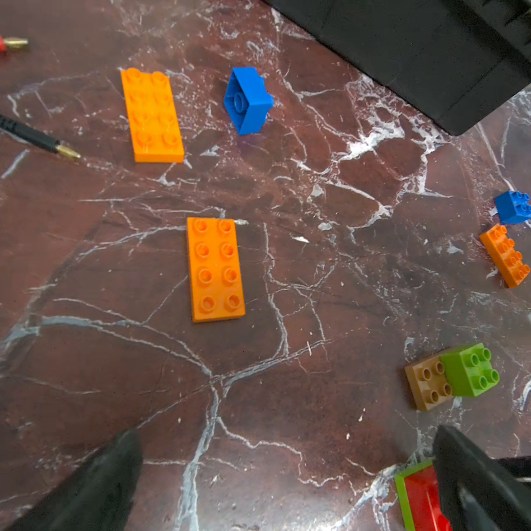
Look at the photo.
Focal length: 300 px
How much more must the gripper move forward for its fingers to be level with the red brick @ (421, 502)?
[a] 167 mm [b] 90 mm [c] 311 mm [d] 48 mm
d
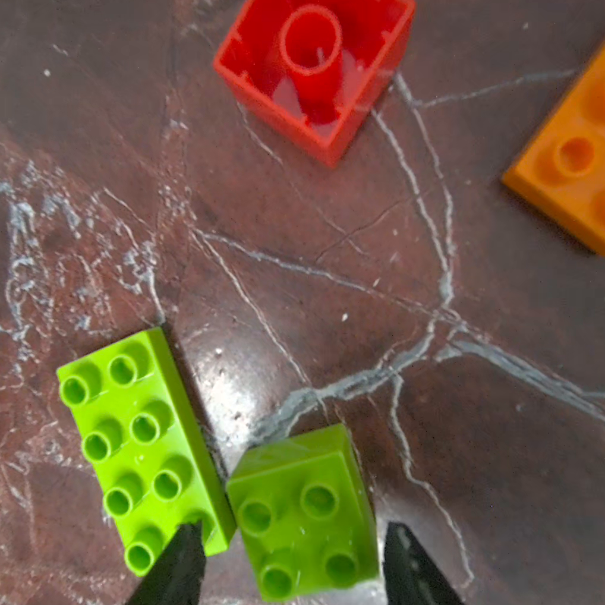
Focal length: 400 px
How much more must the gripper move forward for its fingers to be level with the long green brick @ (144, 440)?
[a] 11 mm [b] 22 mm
b
